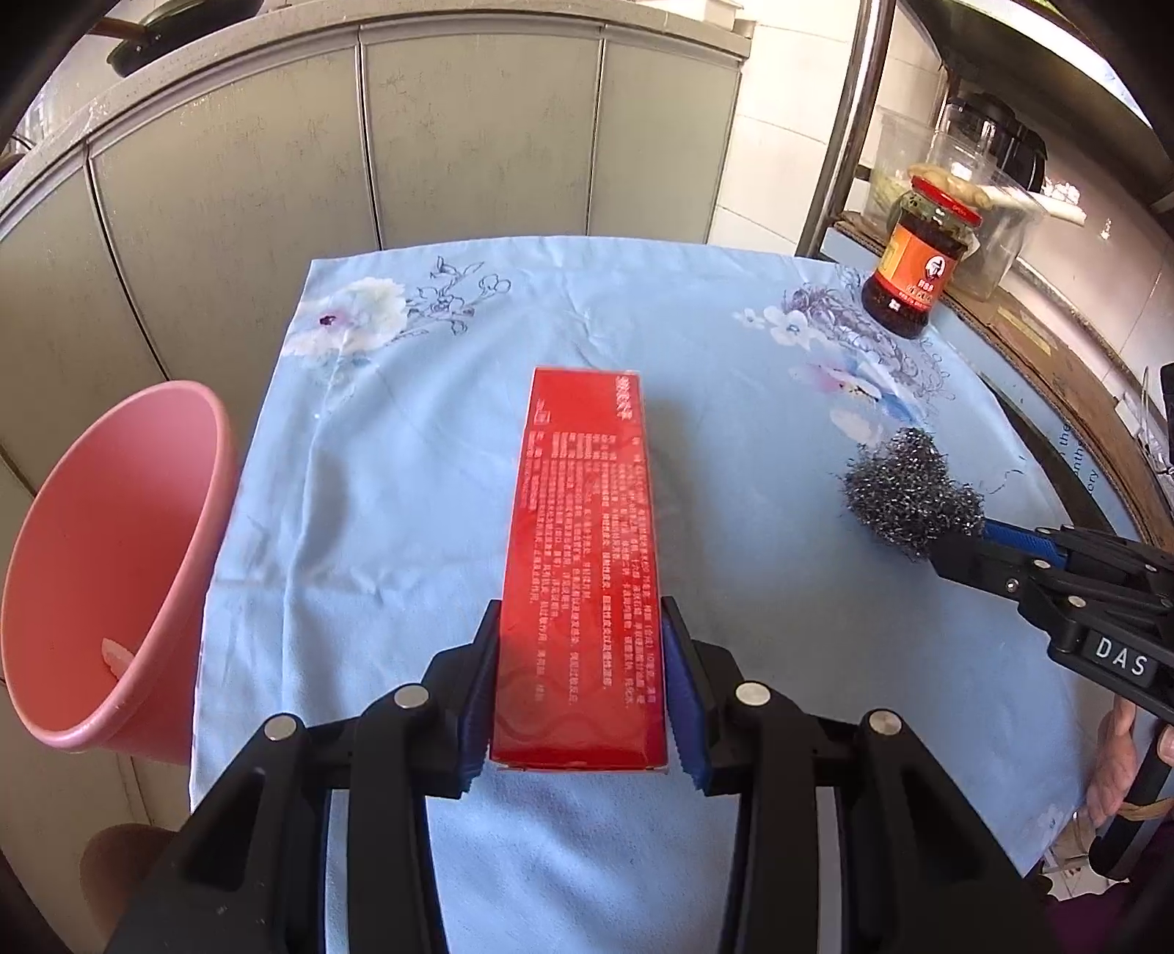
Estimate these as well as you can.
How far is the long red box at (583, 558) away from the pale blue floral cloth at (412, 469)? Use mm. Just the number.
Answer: 92
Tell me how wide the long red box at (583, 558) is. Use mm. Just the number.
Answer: 40
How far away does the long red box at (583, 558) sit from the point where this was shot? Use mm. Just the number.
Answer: 120
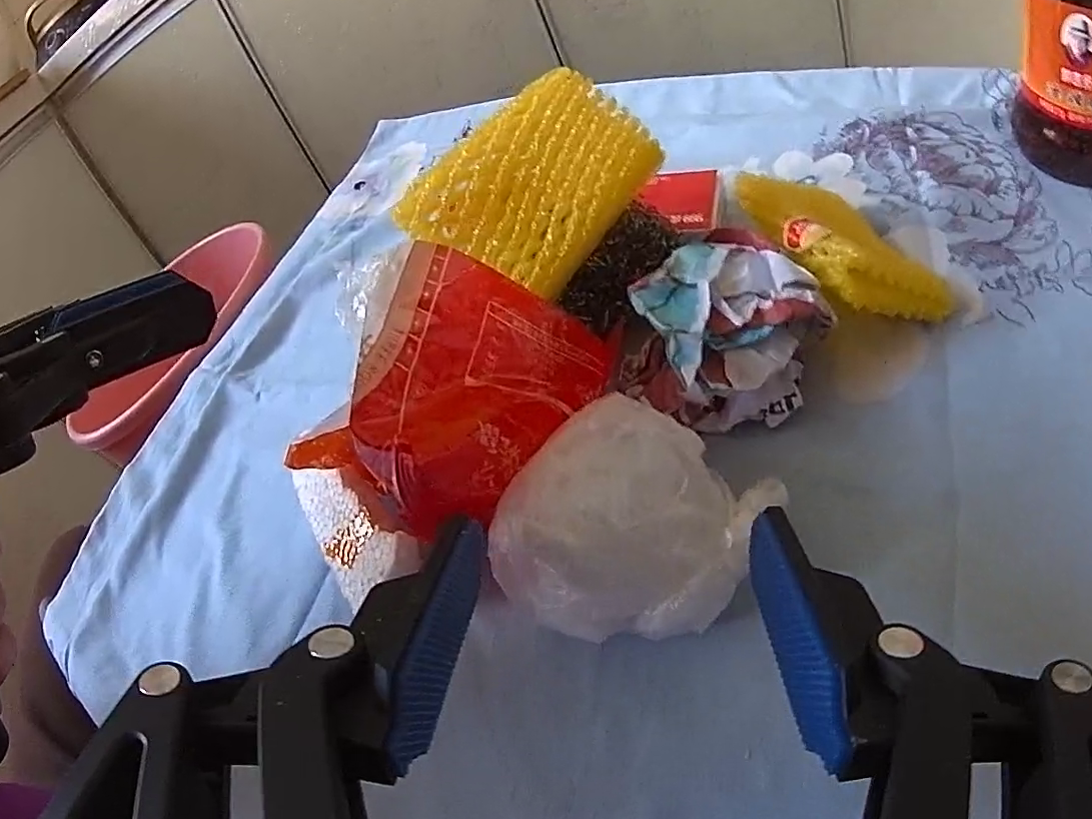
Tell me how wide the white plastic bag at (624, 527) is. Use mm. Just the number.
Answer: 58
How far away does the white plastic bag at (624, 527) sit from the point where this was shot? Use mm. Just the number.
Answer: 128
